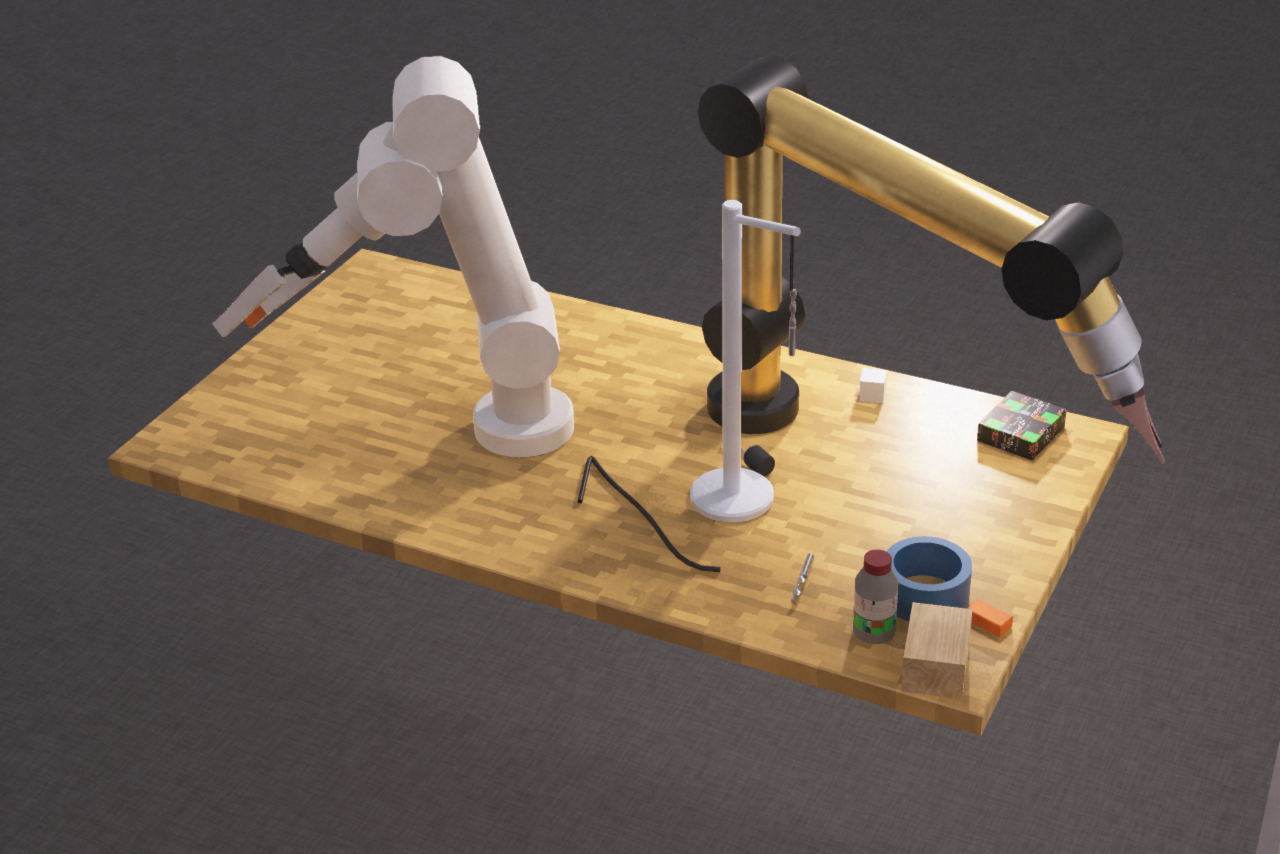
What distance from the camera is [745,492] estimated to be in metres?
2.384

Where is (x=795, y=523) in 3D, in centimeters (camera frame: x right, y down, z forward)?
(18.5, 11.5, 235.3)

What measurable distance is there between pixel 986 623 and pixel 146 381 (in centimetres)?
256.6

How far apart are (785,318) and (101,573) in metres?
1.787

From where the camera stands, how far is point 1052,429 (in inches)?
97.24

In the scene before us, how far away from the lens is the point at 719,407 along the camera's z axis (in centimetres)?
250.7

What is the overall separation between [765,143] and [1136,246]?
2578 mm

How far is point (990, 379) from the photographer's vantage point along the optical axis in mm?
4193

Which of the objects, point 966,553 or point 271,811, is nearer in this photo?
point 966,553

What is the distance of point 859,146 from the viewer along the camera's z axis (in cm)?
218.6

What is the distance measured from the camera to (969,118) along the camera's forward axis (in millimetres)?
5238

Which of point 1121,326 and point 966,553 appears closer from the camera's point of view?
point 1121,326

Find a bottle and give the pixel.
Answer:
(875,599)

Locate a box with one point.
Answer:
[1021,425]

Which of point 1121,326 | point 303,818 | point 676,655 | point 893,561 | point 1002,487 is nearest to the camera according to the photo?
point 1121,326

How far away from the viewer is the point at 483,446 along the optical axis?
98.21 inches

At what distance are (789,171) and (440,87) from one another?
113.08 inches

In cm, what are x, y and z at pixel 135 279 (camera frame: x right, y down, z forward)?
(-118.5, -34.6, 464.1)

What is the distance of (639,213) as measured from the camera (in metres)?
4.847
